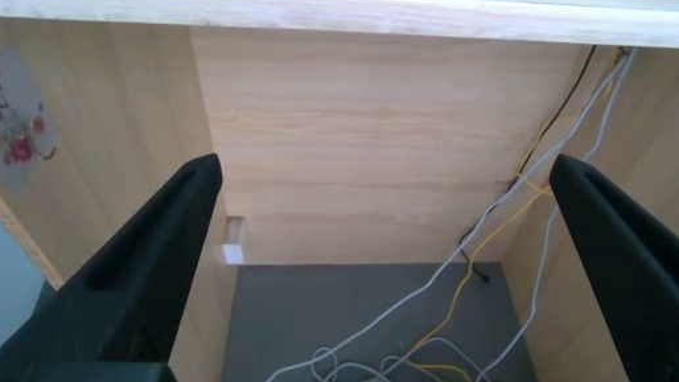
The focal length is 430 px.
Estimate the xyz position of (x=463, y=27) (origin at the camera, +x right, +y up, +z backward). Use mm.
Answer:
(57, 75, -200)

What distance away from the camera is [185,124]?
0.663 metres

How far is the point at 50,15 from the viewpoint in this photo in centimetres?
19.3

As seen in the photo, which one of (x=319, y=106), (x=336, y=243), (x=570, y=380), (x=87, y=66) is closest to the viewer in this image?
(x=87, y=66)

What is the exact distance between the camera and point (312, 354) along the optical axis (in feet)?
3.281

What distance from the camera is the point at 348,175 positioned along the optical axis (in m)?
0.910

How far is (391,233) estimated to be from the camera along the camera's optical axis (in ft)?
3.475

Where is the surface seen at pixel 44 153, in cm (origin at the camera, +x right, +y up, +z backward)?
(-23.1, 2.9, -34.9)

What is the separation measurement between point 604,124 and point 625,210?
77.1 cm

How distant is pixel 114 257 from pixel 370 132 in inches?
29.82

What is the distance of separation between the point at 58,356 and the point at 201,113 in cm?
71.7

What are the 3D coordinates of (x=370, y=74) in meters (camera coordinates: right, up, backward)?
(0.051, 0.195, -0.739)

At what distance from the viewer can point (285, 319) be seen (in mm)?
1044

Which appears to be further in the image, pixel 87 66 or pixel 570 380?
pixel 570 380

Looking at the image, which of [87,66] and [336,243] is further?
[336,243]

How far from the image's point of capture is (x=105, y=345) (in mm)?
73

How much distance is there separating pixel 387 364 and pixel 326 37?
0.717 metres

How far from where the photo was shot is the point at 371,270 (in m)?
1.128

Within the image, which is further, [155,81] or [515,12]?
[155,81]

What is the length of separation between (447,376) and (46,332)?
3.397ft

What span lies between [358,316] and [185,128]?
62.1 centimetres

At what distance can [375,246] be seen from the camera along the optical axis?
3.599ft

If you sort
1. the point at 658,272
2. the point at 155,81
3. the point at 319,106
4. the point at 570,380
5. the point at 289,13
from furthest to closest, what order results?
the point at 570,380
the point at 319,106
the point at 155,81
the point at 289,13
the point at 658,272
